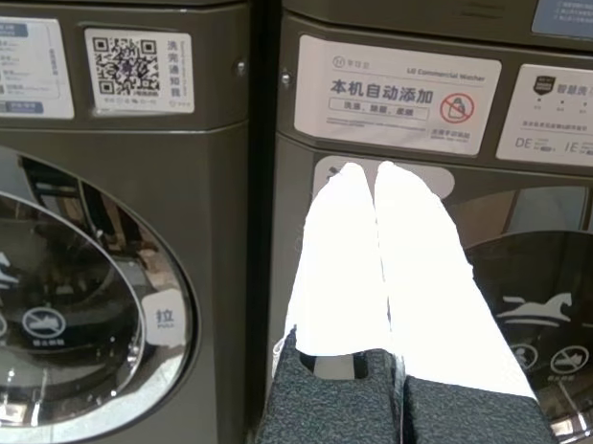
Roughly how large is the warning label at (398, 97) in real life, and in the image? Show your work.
Real span ≈ 18.8 cm
Edges: (297, 84), (488, 110)
Span in pixels = √((488 - 297)² + (110 - 84)²) = 193 px
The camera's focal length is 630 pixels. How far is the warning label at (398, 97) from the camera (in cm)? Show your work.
Distance from the camera = focal length × real span / span in pixels = 630 × 18.8 / 193 = 61.4 cm
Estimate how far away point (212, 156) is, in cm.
68.5
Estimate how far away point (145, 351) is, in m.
0.86
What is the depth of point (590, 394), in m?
0.91
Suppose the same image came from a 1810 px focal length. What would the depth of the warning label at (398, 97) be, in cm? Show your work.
Distance from the camera = focal length × real span / span in pixels = 1810 × 18.8 / 193 = 176.3 cm
